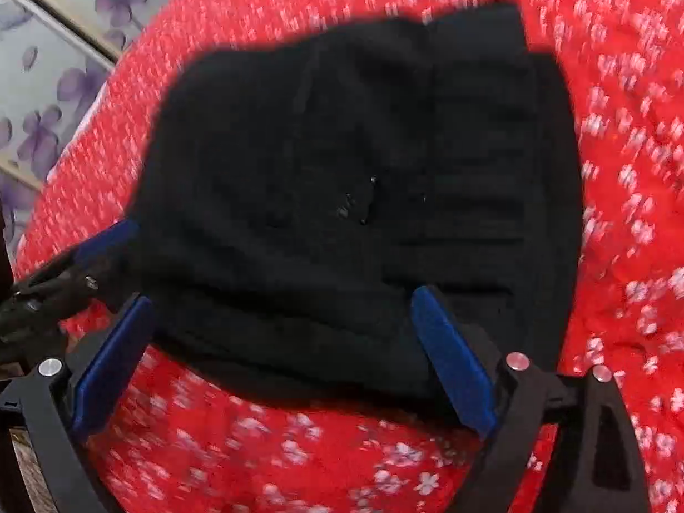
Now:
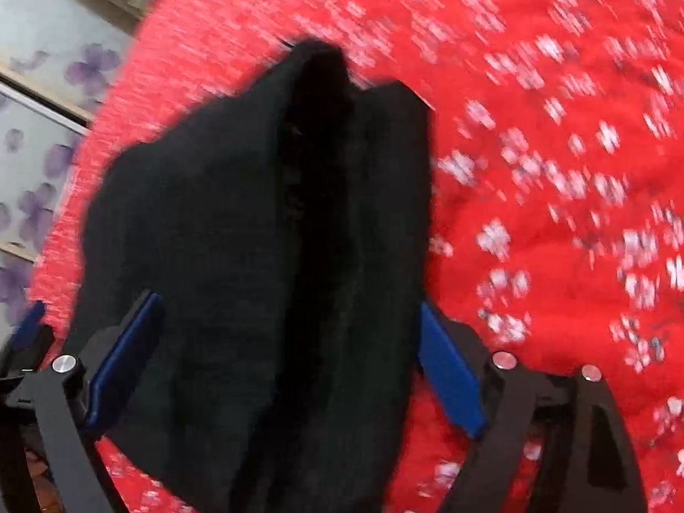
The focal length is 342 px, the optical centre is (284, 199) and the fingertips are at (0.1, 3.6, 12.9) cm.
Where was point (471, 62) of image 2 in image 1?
[587, 57]
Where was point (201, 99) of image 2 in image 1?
[290, 28]
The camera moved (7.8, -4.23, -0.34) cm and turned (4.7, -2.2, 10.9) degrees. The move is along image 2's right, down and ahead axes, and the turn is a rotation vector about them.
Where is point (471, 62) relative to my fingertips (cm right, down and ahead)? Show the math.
Same point in image 1: (587, 57)
Lens distortion: too large to triangulate
Depth by eye ~ 13.0 cm
Right of the camera ~ 8.6 cm
Down from the camera ~ -6.3 cm
From the fingertips = (right, down, depth) - fingertips = (8.6, -6.3, 13.0) - (0.1, 3.6, 12.9) = (8.5, -9.9, 0.1) cm
Would closing now pinch that exact spot? no
